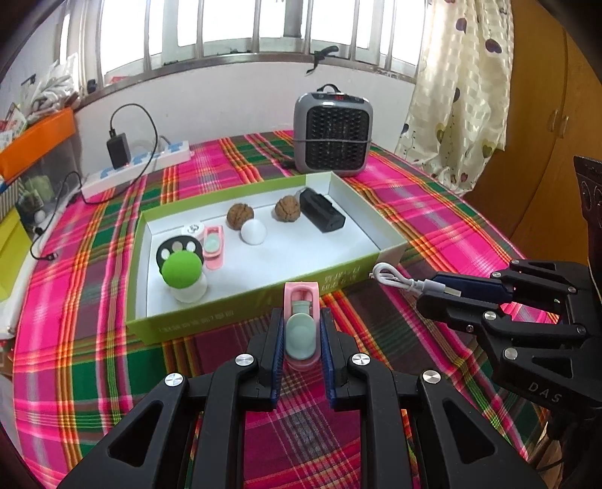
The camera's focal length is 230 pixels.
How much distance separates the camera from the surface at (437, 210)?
30.7 centimeters.

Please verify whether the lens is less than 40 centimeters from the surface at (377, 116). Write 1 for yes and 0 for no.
0

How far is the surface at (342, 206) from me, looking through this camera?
27.8 centimeters.

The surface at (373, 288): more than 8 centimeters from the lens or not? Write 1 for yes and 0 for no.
1

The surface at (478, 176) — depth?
62.3 centimeters.

